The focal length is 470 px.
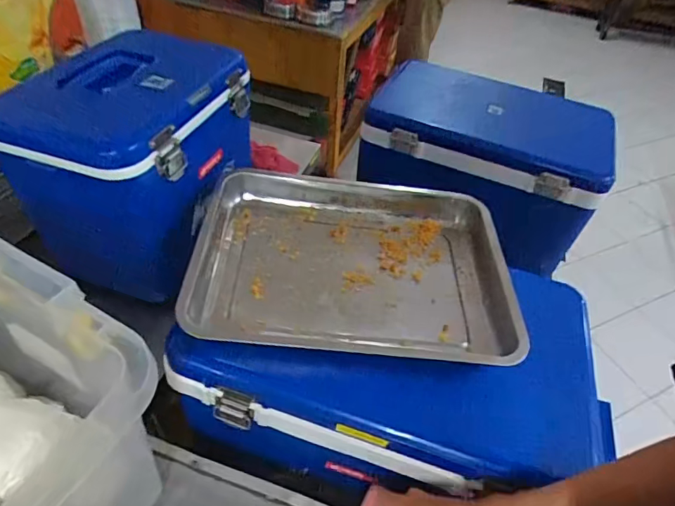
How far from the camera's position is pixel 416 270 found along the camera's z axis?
2.122ft

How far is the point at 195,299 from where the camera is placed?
21.80 inches

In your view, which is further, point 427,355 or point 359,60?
point 359,60

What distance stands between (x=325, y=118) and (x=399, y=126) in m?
0.936

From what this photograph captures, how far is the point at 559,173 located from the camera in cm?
86.5

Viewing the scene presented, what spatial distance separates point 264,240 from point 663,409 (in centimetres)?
157.5

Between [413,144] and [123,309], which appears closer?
[123,309]

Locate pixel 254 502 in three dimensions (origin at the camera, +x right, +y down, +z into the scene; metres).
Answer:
(-0.096, 0.289, 0.541)

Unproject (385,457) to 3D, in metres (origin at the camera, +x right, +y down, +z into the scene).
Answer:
(0.052, 0.222, 0.507)

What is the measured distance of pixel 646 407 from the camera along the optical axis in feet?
5.115

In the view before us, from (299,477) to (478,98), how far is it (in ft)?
2.710

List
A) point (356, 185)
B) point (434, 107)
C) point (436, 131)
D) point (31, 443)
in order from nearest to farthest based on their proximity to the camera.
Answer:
1. point (31, 443)
2. point (356, 185)
3. point (436, 131)
4. point (434, 107)

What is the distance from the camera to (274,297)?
0.582 m

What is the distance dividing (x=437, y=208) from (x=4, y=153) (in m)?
0.563

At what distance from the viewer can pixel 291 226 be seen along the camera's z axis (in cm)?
67.6

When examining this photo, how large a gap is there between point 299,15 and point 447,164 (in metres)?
0.911

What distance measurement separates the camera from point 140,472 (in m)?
0.491

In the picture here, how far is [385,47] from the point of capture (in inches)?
91.13

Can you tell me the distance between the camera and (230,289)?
578 mm

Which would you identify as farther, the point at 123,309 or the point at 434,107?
the point at 434,107

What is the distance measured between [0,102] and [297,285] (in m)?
0.419

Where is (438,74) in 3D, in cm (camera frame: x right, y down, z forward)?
(23.8, -42.0, 110.1)

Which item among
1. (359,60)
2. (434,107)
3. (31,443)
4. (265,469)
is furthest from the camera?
(359,60)
